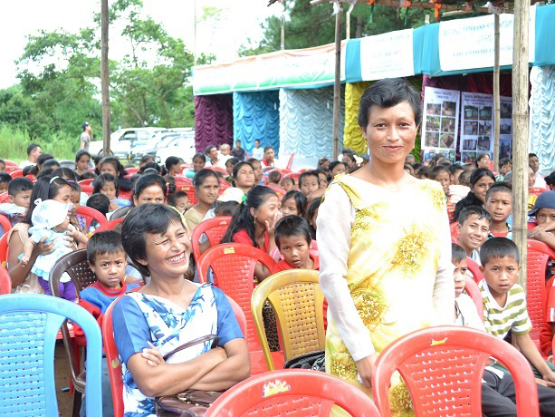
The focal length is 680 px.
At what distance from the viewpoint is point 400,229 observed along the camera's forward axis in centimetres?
211

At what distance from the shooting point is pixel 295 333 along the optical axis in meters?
3.43

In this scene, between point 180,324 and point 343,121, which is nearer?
point 180,324

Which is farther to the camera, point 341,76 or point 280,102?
point 280,102

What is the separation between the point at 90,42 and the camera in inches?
1243

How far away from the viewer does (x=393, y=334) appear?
2.16 metres

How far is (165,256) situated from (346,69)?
48.1 feet

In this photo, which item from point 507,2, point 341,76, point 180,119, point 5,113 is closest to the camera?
point 507,2

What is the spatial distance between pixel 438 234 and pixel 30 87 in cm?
3292

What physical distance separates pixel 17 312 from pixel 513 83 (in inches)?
114

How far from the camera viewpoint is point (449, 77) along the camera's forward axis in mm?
15417

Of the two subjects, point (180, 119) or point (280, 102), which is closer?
point (280, 102)

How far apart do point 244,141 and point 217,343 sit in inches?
859

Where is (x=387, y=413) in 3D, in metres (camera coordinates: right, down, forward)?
(0.34, 0.63, 2.07)

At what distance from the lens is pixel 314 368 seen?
8.57ft

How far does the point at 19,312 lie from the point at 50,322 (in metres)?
0.12

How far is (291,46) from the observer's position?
30.0m

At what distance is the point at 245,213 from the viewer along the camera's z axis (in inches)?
190

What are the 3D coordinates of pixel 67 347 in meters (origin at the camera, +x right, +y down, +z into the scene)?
(-1.01, 0.67, 3.26)

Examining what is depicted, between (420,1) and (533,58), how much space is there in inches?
172

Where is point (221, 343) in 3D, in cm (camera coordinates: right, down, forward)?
(-20, 49, 244)

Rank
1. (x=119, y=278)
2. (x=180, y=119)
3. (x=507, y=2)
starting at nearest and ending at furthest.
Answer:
(x=119, y=278) → (x=507, y=2) → (x=180, y=119)

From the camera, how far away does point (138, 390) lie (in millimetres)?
2357
